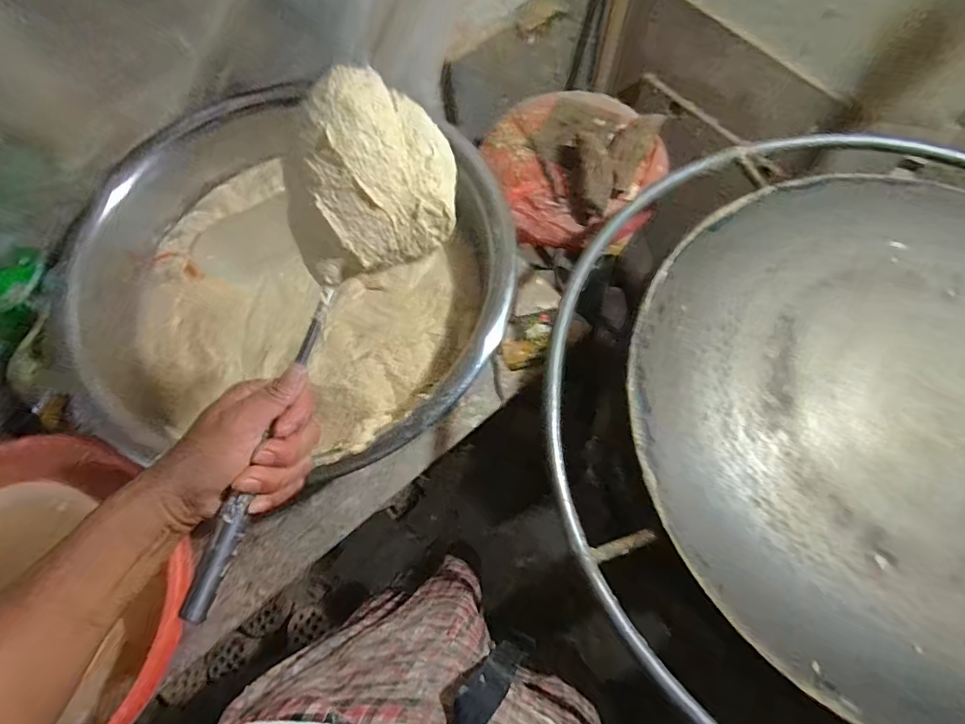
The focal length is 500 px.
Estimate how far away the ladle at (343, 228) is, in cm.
34.3
